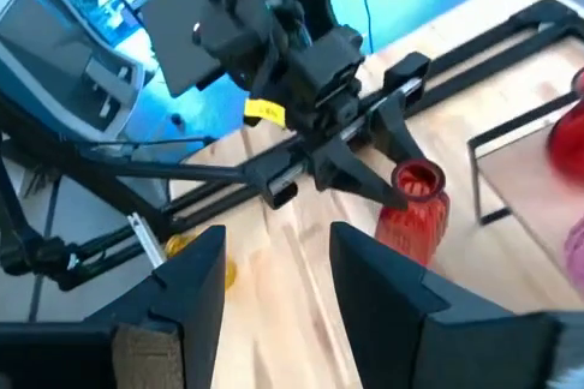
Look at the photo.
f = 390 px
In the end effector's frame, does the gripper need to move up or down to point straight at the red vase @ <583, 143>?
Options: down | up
down
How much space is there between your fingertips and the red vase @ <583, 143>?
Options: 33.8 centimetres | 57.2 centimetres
33.8 centimetres
